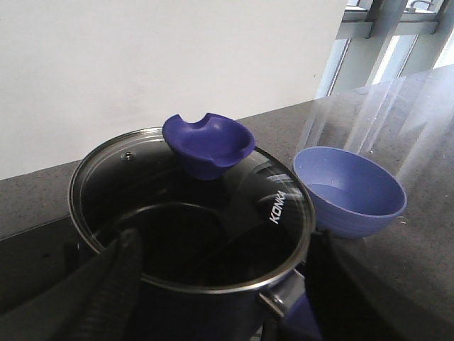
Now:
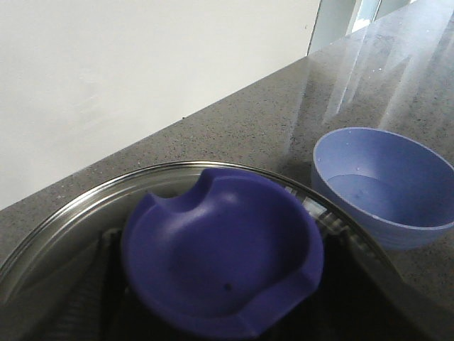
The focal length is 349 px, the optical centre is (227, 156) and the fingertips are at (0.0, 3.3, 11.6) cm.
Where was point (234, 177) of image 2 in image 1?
[220, 119]
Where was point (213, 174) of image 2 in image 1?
[210, 115]
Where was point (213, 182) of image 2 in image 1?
[210, 119]
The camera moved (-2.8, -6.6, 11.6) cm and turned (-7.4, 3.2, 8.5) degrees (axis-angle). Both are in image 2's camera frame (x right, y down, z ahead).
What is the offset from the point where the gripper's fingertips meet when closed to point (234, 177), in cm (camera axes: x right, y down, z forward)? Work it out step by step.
In image 1: (220, 119)
Lens distortion: small
Corrected for the turn = (220, 119) rotated by (7.4, -3.2, -8.5) degrees = (191, 75)
Disparity in y = 75 - 177 = -102 px
Pixels from centre = 75 - 156 = -81 px
Depth = (focal length * move down - pixels from centre * move ahead) / disparity = (349 * (-6.6) - (-81) * 11.6) / (-102) = (-2303.4 - (-939.6)) / (-102) = -1363.8 / (-102) = 13.4 cm
Right of the camera = (x - centre x) * depth / focal length = (234 - 227) * 13.4 / 349 = 0.3 cm
Down from the camera = (y - centre y) * depth / focal length = (177 - 156) * 13.4 / 349 = 0.8 cm
Offset = (right, down, depth) - fingertips = (0.3, 0.8, 13.4) - (0.0, 3.3, 11.6) = (0.3, -2.5, 1.8) cm
Between the fingers? no
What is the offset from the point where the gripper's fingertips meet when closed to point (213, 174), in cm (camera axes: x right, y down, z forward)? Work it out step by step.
In image 1: (210, 115)
Lens distortion: small
Corrected for the turn = (210, 115) rotated by (7.4, -3.2, -8.5) degrees = (180, 73)
Disparity in y = 73 - 174 = -101 px
Pixels from centre = 73 - 156 = -83 px
Depth = (focal length * move down - pixels from centre * move ahead) / disparity = (349 * (-6.6) - (-83) * 11.6) / (-101) = (-2303.4 - (-962.8)) / (-101) = -1340.6 / (-101) = 13.3 cm
Right of the camera = (x - centre x) * depth / focal length = (213 - 227) * 13.3 / 349 = -0.5 cm
Down from the camera = (y - centre y) * depth / focal length = (174 - 156) * 13.3 / 349 = 0.7 cm
Offset = (right, down, depth) - fingertips = (-0.5, 0.7, 13.3) - (0.0, 3.3, 11.6) = (-0.5, -2.6, 1.7) cm
Between the fingers? no
